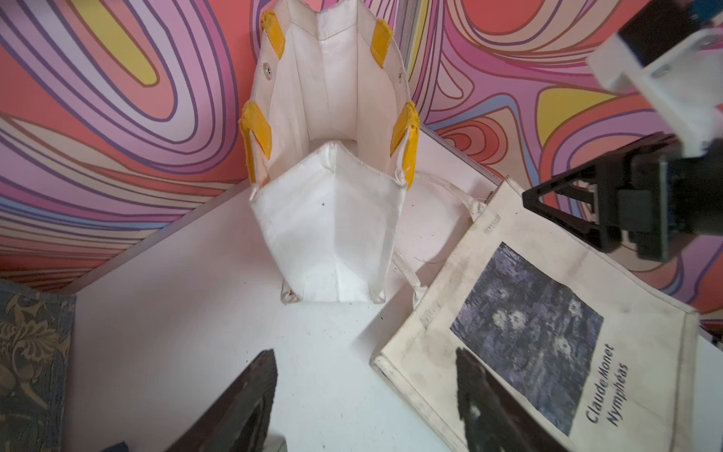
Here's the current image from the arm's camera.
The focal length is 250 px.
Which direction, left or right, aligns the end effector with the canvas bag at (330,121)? Left
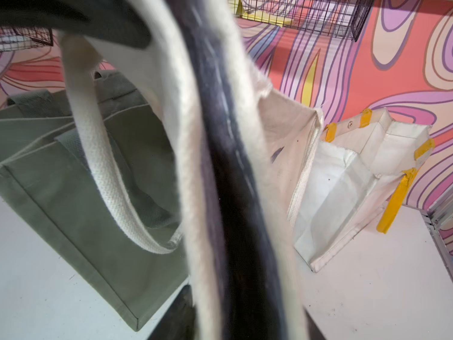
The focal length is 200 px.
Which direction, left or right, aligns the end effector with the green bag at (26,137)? Left
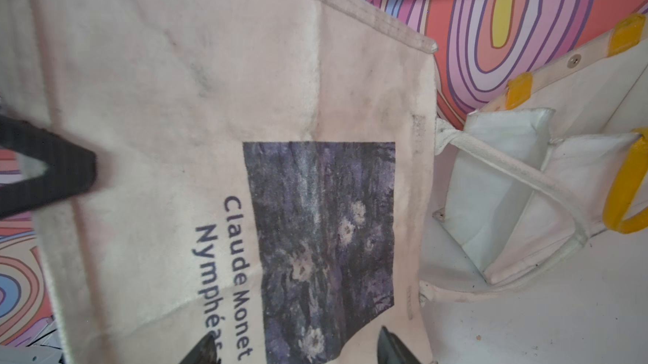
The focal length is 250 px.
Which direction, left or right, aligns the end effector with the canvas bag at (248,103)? Left
